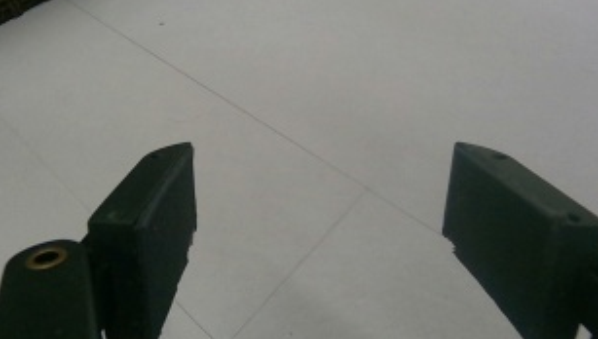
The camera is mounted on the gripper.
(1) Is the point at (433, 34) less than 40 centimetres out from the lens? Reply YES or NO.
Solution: YES
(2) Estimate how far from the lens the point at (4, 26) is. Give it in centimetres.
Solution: 29.4 centimetres
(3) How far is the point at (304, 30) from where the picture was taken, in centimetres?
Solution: 27.0 centimetres
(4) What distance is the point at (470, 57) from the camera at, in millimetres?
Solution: 245 millimetres
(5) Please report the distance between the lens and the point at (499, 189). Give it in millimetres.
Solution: 83 millimetres
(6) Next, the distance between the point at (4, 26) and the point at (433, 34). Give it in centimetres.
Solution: 29.9 centimetres
